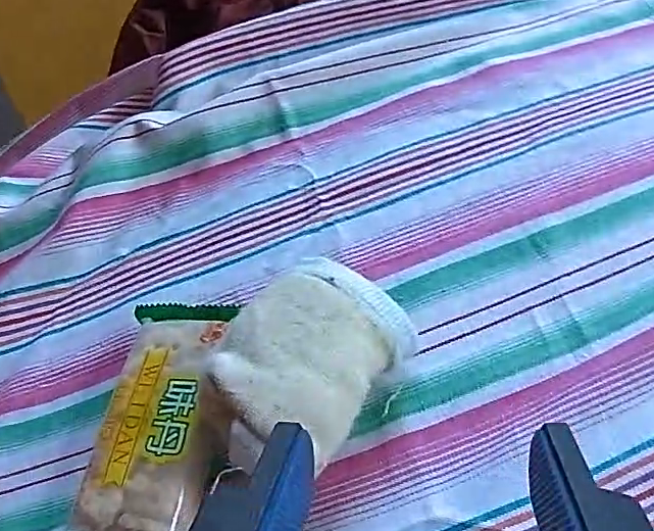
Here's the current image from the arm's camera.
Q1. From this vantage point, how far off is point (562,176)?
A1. 26.7cm.

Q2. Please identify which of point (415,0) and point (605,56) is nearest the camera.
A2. Point (605,56).

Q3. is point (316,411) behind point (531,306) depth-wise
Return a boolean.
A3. False

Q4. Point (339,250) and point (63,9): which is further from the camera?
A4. Point (63,9).

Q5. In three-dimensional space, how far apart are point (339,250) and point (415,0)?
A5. 19.3cm.

